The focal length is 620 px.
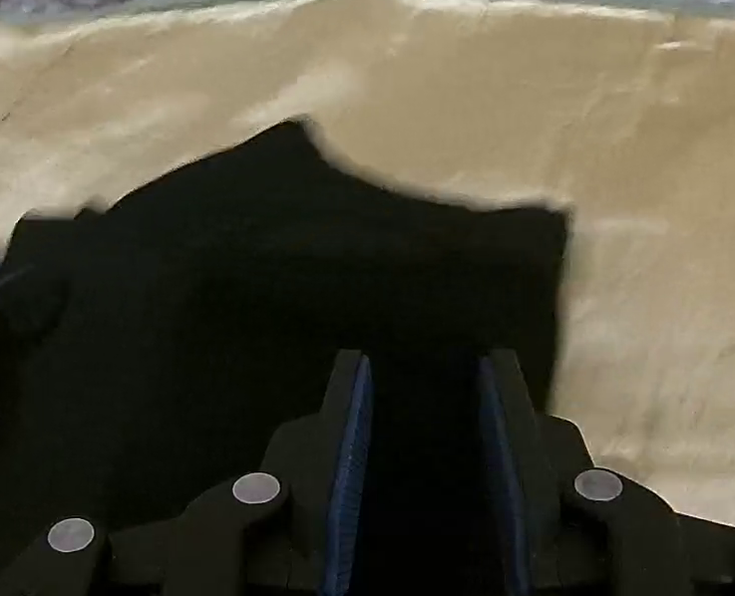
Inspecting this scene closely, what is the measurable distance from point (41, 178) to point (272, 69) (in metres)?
0.13

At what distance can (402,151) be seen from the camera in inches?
8.01

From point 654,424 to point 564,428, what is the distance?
53 millimetres

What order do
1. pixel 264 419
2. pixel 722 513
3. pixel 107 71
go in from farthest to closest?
pixel 107 71 > pixel 264 419 > pixel 722 513

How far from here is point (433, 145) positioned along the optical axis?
7.92 inches

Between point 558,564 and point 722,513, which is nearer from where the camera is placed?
point 558,564

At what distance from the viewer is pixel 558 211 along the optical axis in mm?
160

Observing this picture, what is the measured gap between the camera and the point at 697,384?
0.431 feet

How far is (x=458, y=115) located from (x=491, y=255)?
6.9cm

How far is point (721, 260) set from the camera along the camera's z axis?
14.4 centimetres

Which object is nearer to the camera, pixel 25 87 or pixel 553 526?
pixel 553 526

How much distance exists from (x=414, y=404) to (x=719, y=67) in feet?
0.52

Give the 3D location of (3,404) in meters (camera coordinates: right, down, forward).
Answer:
(-0.118, 0.038, 0.173)

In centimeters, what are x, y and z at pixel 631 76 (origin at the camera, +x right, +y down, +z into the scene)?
(9.1, -7.5, 18.8)

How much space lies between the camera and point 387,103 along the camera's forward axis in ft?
0.71

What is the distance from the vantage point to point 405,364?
0.14 meters

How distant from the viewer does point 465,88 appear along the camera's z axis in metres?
0.21

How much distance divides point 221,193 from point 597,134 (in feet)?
0.41

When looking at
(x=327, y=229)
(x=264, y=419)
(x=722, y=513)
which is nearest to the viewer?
(x=722, y=513)

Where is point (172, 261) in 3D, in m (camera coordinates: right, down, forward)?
(-0.060, -0.010, 0.182)

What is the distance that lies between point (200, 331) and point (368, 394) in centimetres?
6.9

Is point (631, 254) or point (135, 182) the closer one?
point (631, 254)

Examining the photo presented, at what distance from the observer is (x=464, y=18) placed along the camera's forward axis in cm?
23.0
